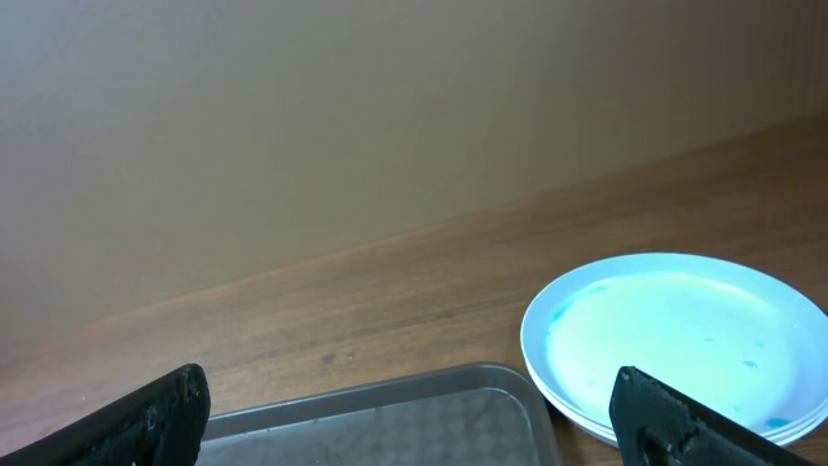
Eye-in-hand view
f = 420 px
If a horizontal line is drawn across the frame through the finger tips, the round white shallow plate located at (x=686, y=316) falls above it.
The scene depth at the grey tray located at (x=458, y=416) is 310 mm.
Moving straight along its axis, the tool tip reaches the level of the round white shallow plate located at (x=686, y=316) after 190 mm.
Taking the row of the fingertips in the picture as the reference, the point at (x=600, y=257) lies above it.
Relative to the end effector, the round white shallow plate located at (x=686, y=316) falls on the right.
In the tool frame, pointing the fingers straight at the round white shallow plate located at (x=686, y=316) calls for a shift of 208 mm to the right and 119 mm down.
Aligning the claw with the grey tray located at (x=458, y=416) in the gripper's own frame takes 35 mm to the right and 182 mm down.
